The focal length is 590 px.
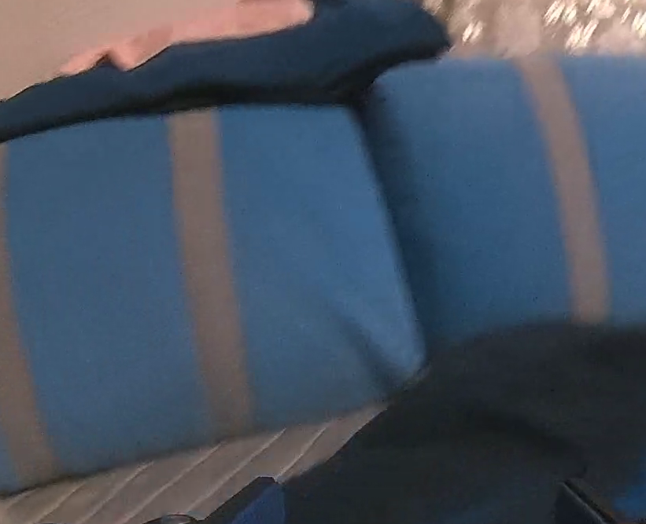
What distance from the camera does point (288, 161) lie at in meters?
0.518

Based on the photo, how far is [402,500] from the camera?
358mm

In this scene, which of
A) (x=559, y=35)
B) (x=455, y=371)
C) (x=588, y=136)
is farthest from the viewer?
(x=559, y=35)

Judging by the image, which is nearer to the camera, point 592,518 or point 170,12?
point 592,518

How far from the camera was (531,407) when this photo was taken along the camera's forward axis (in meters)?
0.411

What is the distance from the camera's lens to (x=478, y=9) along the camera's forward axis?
24.72 inches

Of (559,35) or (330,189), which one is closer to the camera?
(330,189)

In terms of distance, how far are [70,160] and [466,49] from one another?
438 mm

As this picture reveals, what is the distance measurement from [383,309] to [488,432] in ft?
0.503

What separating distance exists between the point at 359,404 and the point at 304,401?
51mm

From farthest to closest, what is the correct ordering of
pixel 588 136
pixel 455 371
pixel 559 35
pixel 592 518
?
pixel 559 35, pixel 588 136, pixel 455 371, pixel 592 518

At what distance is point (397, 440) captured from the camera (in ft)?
1.362

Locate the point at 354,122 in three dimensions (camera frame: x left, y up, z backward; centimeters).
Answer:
(-2.8, 13.9, -56.9)

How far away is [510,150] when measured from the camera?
0.531 meters

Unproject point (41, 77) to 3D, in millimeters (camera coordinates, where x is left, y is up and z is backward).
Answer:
(389, 262, -711)

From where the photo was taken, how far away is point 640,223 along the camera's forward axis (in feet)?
1.778

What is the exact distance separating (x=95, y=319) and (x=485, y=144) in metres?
0.378

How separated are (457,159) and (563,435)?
26.7 centimetres

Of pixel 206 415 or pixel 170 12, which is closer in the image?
pixel 206 415

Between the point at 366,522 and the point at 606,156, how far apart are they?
0.426 m

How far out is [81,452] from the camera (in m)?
0.463

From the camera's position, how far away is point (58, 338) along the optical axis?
449mm

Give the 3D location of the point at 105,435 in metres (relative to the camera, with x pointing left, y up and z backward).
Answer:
(0.191, -0.140, -0.465)
